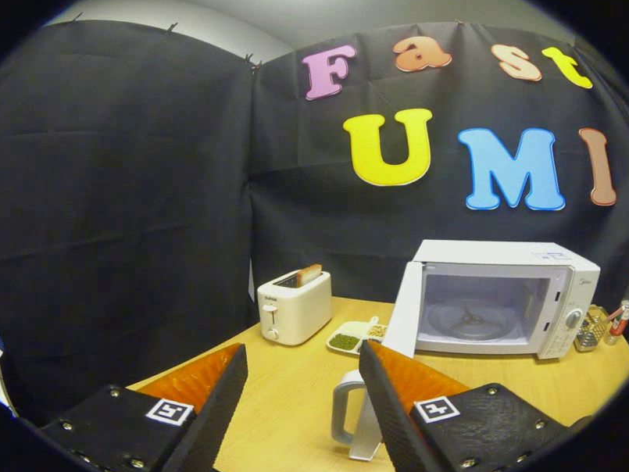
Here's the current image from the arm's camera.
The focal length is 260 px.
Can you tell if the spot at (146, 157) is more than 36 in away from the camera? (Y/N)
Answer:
N
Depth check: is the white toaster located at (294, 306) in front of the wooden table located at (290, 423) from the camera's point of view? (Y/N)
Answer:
N
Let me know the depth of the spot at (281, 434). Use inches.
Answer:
approximately 10.9 in
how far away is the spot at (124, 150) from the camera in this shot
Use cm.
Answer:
approximately 58.1 cm
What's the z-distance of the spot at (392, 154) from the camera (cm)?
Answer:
approximately 80.0 cm
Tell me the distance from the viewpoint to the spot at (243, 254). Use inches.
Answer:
approximately 39.5 in
